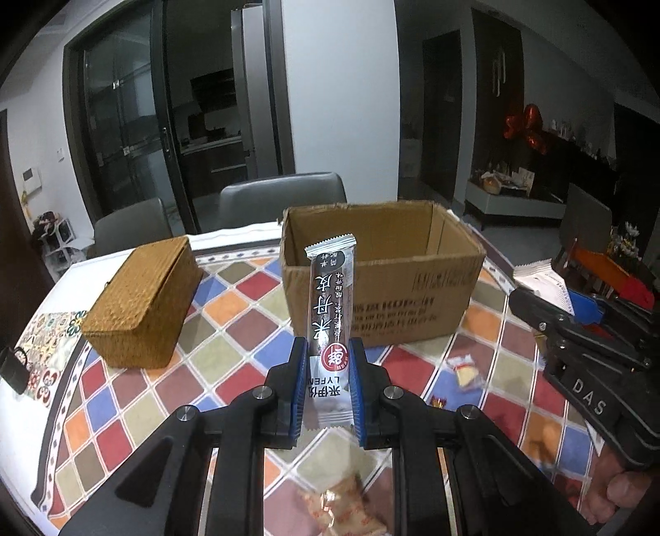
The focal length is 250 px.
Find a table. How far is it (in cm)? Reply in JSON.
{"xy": [231, 330], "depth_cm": 38.2}
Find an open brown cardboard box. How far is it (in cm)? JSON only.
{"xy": [381, 288], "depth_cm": 26.6}
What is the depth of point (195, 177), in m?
2.941
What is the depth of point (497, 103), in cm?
157.2
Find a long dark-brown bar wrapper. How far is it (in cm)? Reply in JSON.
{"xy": [331, 305], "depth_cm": 12.8}
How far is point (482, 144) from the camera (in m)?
1.896
